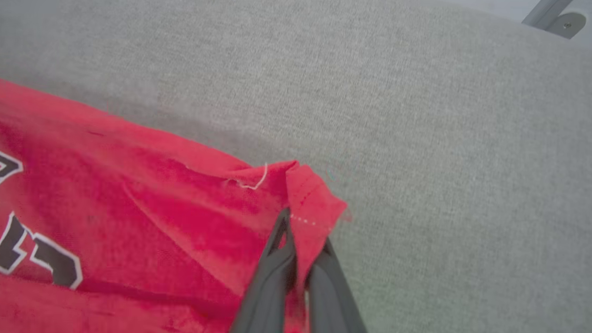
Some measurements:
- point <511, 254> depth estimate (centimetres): 17
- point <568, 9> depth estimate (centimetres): 36
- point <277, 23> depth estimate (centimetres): 22
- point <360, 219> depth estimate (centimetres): 17
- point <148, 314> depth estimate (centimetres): 14
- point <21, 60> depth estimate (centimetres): 21
